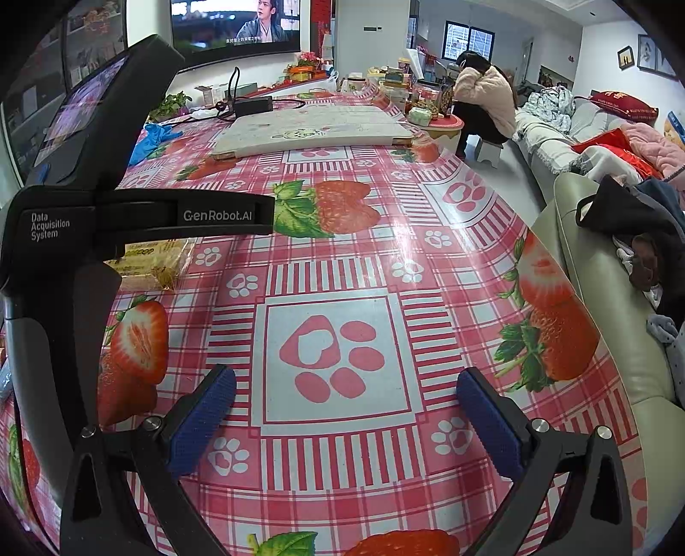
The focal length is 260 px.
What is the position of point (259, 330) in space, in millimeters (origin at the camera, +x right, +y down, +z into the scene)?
(-42, 19, 125)

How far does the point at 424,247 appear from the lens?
16.1 cm

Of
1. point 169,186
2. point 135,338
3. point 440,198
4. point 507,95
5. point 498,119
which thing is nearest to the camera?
point 135,338

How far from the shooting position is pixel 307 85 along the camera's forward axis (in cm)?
239.8

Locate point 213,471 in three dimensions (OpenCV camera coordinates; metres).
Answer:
(-0.055, 0.075, 0.082)

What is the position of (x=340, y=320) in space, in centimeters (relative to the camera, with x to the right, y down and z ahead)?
(-0.2, 1.4, 12.9)

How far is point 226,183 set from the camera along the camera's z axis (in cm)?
21.5

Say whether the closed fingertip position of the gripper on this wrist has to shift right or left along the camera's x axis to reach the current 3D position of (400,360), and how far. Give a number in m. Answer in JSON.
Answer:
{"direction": "right", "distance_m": 0.024}

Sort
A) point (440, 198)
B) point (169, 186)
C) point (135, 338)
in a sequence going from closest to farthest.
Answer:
point (135, 338)
point (440, 198)
point (169, 186)

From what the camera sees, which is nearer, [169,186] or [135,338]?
[135,338]

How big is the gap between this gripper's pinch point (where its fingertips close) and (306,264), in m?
0.06

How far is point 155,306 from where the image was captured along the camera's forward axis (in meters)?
0.13

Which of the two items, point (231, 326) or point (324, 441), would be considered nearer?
point (324, 441)

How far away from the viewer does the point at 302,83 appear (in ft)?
7.57

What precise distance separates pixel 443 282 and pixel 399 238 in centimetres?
4.2

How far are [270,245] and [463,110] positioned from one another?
5.819 feet

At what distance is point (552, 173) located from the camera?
906 mm

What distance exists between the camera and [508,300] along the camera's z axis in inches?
5.04

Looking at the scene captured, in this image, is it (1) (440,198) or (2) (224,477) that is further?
(1) (440,198)

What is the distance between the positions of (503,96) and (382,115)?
60.62 inches

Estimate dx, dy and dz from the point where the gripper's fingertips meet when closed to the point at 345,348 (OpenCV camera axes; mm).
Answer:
(-1, -10, -9)

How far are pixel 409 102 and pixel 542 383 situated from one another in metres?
1.30

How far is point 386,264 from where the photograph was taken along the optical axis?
5.99 inches

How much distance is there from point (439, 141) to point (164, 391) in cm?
138.5

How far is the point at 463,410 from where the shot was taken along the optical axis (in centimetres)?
10.0

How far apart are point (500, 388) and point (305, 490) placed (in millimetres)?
97

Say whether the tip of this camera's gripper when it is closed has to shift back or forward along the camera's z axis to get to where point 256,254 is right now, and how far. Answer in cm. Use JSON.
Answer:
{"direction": "forward", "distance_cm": 2.9}
